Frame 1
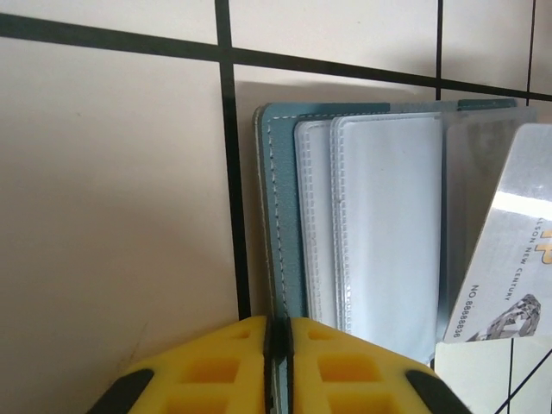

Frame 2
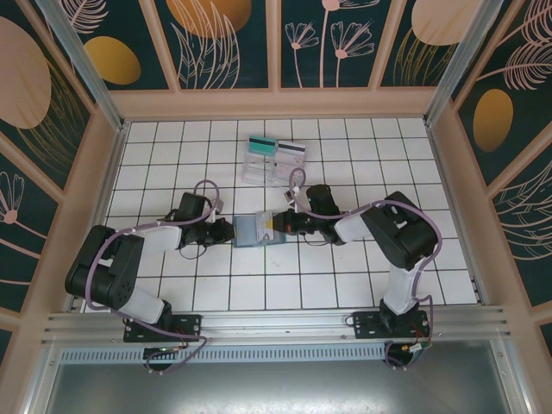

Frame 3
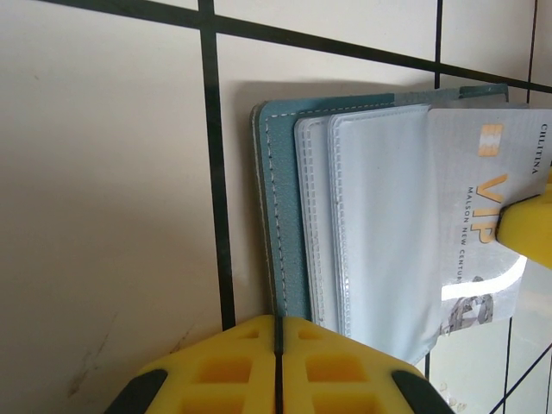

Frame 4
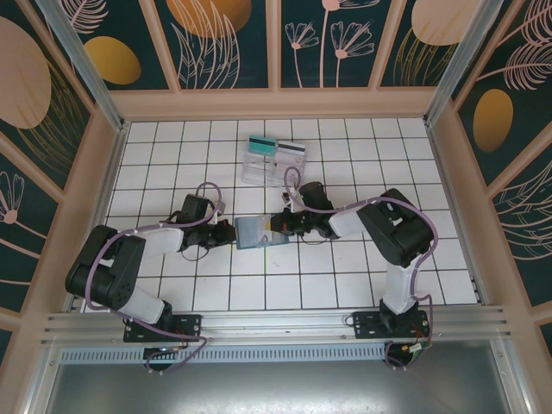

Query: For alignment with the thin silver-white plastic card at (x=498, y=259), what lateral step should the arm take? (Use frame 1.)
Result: Right 0.07 m.
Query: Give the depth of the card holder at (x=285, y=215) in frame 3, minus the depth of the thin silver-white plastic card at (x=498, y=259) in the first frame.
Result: -0.03 m.
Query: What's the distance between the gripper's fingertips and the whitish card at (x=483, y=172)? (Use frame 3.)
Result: 0.09 m.
